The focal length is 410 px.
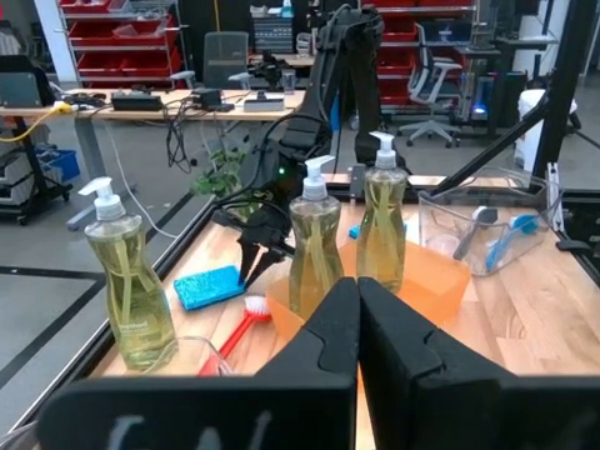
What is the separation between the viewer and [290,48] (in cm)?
452.8

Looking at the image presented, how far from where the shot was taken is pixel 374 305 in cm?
8.7

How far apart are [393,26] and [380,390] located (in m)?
4.409

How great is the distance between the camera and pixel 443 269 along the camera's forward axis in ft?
1.949

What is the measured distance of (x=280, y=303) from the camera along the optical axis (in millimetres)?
538

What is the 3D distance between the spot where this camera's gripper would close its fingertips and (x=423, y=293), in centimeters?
55.5

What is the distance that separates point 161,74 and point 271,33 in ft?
4.291

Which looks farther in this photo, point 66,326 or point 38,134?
point 38,134

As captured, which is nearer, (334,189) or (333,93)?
(333,93)

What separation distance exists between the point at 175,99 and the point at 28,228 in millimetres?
1372

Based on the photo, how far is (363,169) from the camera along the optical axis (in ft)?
3.270

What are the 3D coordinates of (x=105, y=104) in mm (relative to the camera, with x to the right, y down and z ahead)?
(-1112, -692, 2381)

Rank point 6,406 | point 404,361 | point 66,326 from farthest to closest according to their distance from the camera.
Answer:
point 66,326
point 6,406
point 404,361

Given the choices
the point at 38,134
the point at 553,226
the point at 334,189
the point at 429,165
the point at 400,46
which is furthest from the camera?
the point at 400,46

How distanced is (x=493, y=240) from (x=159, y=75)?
15.393 feet

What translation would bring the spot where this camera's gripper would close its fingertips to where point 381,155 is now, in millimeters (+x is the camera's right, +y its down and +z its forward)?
(97, -115, 443)

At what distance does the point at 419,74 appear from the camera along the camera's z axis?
396.0 centimetres

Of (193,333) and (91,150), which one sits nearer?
(193,333)

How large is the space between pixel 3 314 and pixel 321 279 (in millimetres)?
2108

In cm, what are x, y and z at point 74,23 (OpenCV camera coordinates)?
(-247.8, -222.3, 458.1)

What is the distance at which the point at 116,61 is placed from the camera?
183.63 inches

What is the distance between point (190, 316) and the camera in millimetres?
615

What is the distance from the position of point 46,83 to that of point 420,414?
2.904m

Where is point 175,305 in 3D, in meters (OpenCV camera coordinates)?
(-0.192, 0.126, 0.638)

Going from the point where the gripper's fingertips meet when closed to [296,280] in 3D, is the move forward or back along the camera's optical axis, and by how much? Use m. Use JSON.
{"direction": "forward", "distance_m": 0.400}

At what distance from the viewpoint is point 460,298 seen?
56.9cm

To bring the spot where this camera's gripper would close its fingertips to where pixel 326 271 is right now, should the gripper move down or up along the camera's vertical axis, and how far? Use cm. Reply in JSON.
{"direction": "down", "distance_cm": 3.8}
